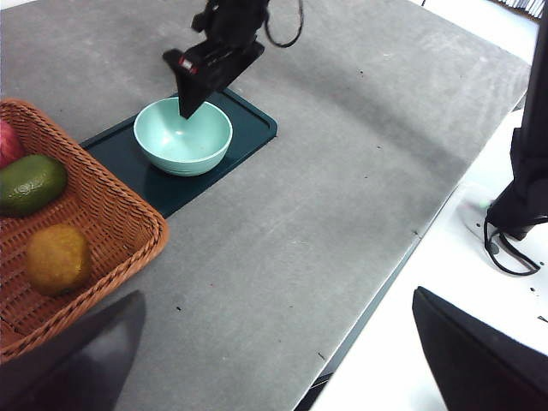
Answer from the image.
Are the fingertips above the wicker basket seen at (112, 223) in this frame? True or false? False
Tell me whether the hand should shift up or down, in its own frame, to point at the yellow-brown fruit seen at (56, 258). Down
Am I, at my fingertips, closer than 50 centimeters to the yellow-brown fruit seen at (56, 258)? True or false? True
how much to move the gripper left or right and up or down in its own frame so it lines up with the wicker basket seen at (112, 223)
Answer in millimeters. Left: 188 millimeters, down: 99 millimeters
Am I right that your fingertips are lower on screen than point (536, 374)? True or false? False
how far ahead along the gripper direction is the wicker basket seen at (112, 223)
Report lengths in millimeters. 296 millimeters
